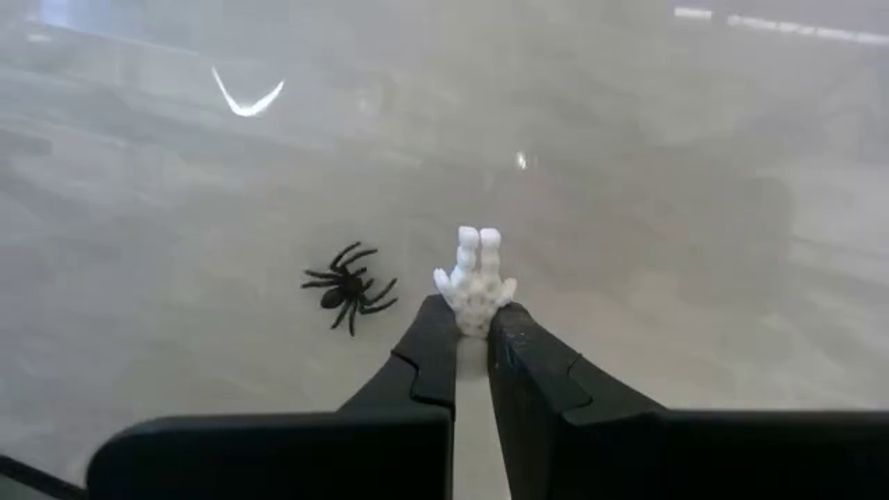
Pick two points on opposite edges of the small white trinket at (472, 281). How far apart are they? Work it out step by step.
Physical span ≈ 1.5 cm
Edge pixels: (439, 292), (499, 273)
Span in the image = √((499 - 439)² + (292 - 273)²) = 63 px
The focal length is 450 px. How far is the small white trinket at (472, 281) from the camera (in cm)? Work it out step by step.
Depth = focal length · physical span / span in the image = 450 · 1.5 / 63 = 10.7 cm
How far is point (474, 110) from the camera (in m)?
0.125
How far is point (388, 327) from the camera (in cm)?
15.1
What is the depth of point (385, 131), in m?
0.133
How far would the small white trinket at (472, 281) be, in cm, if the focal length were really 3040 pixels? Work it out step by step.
Depth = focal length · physical span / span in the image = 3040 · 1.5 / 63 = 72.4 cm
